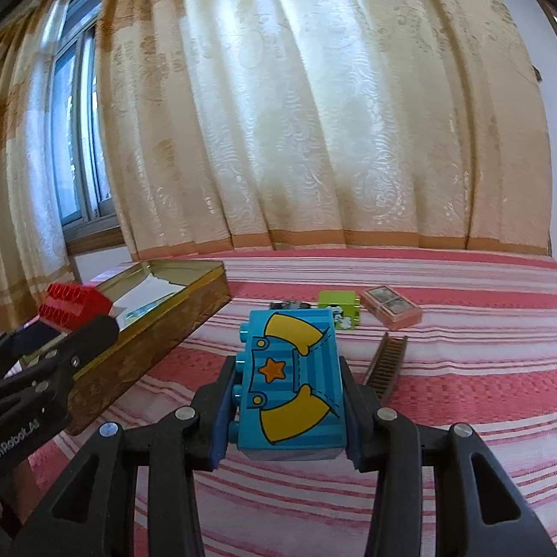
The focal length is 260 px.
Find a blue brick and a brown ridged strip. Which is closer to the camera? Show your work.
Blue brick: pixel (291, 386), depth ≈ 9.3 cm
Brown ridged strip: pixel (385, 364), depth ≈ 19.2 cm
Compare the depths: 9.3 < 19.2
Answer: blue brick
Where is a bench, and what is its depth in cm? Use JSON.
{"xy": [472, 342], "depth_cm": 21.0}
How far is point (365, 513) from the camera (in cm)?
10.2
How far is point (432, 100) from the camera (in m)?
0.324
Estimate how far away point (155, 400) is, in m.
0.196
